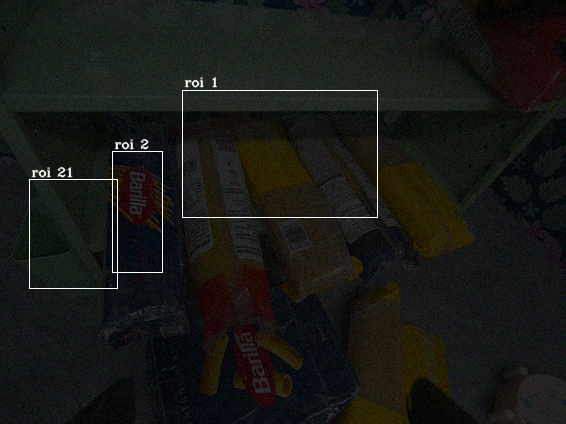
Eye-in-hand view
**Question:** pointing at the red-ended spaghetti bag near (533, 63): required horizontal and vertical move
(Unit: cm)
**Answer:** 21.8 to the right / 10.2 up

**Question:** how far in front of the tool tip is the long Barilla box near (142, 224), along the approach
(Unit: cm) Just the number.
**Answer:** 18.1

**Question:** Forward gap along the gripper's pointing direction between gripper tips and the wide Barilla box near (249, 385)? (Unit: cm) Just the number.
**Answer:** 13.5

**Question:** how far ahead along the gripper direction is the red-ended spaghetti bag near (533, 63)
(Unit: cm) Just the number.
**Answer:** 20.3

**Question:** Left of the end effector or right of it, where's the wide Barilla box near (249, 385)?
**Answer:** left

